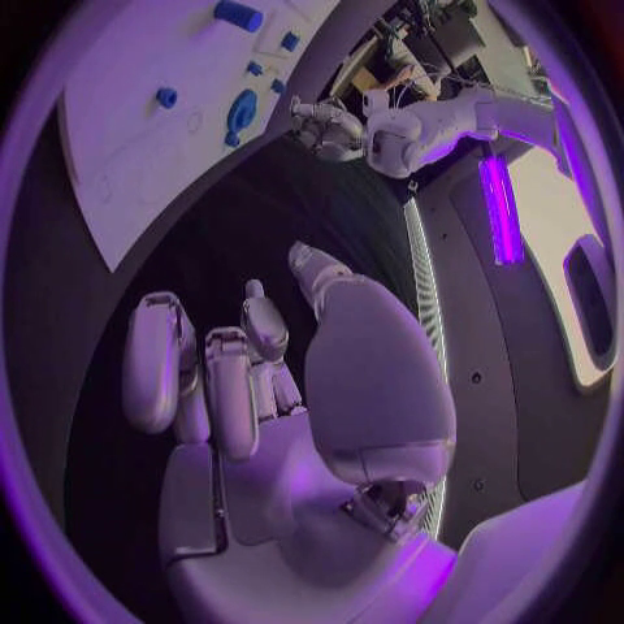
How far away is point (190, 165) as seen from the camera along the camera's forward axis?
0.18 metres

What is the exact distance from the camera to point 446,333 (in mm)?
1291

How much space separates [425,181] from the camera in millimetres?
2204

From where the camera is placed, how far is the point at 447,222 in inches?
64.60

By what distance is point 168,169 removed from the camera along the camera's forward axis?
143 mm

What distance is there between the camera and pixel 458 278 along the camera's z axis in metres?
1.34
